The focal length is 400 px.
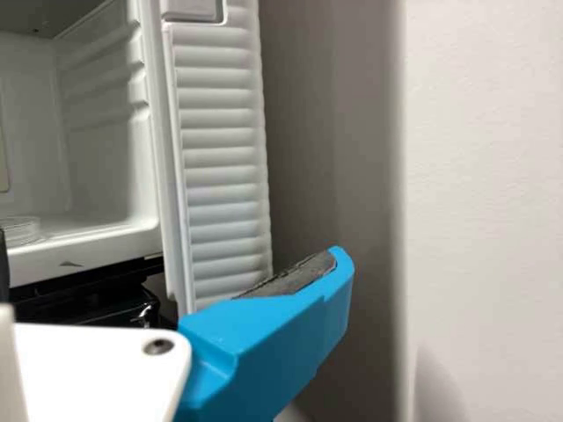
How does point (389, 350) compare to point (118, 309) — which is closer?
point (389, 350)

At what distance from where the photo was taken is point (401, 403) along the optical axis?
23.7 cm

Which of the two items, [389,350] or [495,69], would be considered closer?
[495,69]

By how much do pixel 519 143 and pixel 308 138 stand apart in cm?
13.5

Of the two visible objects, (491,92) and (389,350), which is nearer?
(491,92)

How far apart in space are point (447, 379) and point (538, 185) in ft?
0.365

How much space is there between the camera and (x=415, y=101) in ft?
0.671

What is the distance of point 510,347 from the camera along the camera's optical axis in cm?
18.1

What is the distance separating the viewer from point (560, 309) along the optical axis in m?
0.163

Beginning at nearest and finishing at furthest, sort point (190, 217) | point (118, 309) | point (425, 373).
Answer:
point (190, 217)
point (425, 373)
point (118, 309)

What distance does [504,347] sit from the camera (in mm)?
184

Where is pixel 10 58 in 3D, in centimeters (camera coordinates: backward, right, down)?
(-54.3, -37.2, -20.9)

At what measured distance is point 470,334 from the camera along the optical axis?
0.196m

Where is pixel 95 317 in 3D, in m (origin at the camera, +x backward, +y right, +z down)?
(-0.404, -0.188, 0.109)

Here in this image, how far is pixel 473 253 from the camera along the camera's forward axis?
18.9 cm

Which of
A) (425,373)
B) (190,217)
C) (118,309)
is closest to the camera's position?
(190,217)

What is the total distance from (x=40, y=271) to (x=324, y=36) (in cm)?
33.1

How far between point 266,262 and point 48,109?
1.852 ft

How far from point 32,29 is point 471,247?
591 millimetres

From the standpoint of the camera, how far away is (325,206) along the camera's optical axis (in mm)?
268

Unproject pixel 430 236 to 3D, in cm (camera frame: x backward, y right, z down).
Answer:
(-20.7, 7.8, 1.3)

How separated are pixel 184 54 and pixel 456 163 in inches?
5.23

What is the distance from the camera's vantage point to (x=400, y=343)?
0.232 metres
